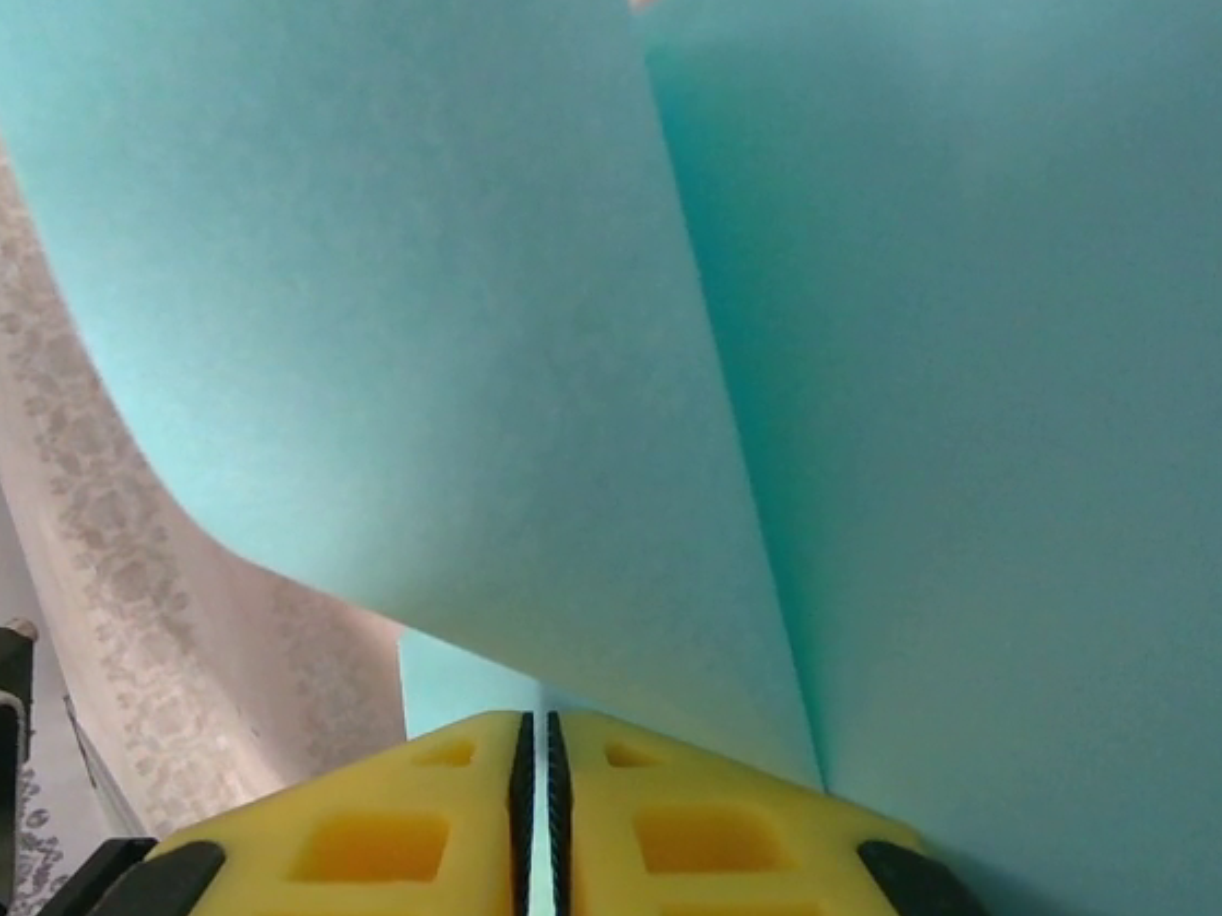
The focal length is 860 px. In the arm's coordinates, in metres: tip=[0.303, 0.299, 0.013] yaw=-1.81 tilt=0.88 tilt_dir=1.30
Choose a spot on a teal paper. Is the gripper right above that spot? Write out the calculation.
Teal paper: at (949, 112)
Spot straight below the gripper: (585, 727)
Gap right in the picture ~ 0.029 m
Gap up in the picture ~ 0.067 m
Picture right, in the arm's axes = (cos(yaw), sin(yaw)) = (cos(-1.81), sin(-1.81)) = (-0.237, -0.972)
Picture up, in the arm's axes = (-sin(yaw), cos(yaw)) = (0.972, -0.237)
Move = gap right * picture right + gap up * picture up = 0.029 * (-0.237, -0.972) + 0.067 * (0.972, -0.237) = (0.058, -0.044) m
Goal = tip + move = (0.303, 0.299) + (0.058, -0.044) = (0.361, 0.255) m
Length of the move = sqrt(0.058**2 + (-0.044)**2) = 0.073 m
Lined up (within 0.02 m)? 0.073 >= 0.02, so no
